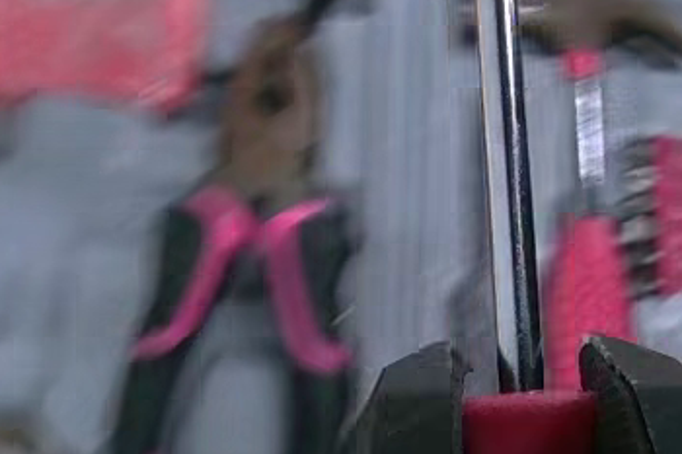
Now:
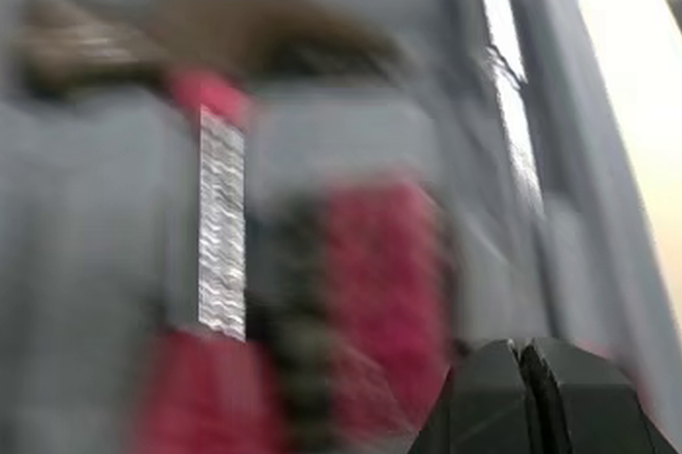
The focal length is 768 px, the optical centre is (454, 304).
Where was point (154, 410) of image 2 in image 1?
[568, 259]
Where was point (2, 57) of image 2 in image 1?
[456, 21]
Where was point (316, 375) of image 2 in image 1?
[648, 254]
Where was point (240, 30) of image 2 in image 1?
[600, 15]
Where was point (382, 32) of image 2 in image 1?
[681, 22]
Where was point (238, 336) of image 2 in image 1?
[604, 222]
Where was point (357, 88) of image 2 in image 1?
[670, 67]
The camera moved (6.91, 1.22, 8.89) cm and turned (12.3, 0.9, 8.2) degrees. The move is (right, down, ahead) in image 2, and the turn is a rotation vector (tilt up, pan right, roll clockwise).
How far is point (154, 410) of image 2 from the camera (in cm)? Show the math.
In image 1: (568, 259)
Lens distortion: small
Corrected for the turn = (568, 259) rotated by (-12.3, -0.9, -8.2) degrees = (561, 409)
Parallax in x = 561 - 154 = 407 px
Pixels from centre = 561 - 454 = 107 px
Depth = (focal length * move right - pixels from centre * move ahead) / parallax = (768 * 6.91 - 107 * 8.89) / 407 = (5306.88 - 951.23) / 407 = 4355.65 / 407 = 10.7 cm
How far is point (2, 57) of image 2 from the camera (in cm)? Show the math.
In image 1: (456, 21)
Lens distortion: too large to triangulate
Depth ≈ 13.5 cm
